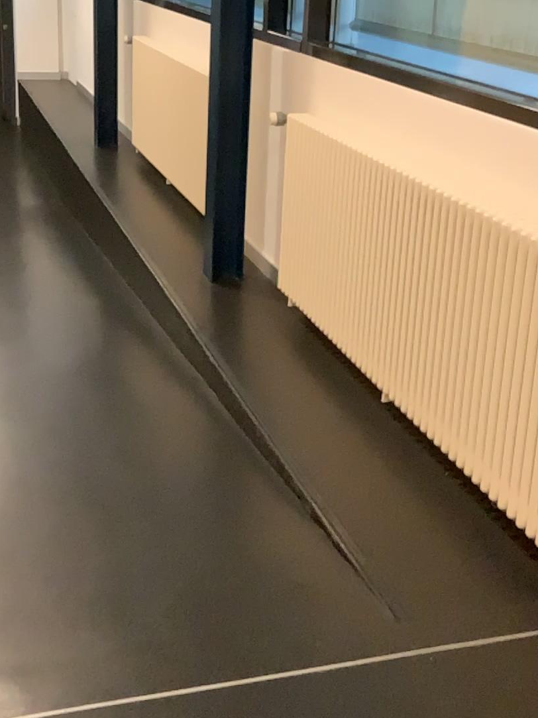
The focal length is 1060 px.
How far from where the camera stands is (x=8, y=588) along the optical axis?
264 cm

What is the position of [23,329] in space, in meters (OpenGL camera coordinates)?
(-1.08, 0.13, -4.65)

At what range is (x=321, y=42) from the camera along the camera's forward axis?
4.30 metres

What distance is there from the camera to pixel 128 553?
2.83 m

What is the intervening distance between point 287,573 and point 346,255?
1363mm

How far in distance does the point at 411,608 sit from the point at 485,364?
26.5 inches

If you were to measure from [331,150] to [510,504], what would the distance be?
1590 mm

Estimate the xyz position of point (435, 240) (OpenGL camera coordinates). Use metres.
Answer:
(0.48, 0.34, -3.07)

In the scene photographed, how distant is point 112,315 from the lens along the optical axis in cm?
491

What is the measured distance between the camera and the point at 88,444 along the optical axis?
3536mm

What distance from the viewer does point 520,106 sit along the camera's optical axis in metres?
2.89

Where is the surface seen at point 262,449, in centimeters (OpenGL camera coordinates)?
(-2, -29, -344)

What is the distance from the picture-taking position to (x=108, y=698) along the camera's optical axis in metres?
2.26

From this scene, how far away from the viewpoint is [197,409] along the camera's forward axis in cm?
387

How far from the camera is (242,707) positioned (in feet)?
7.38
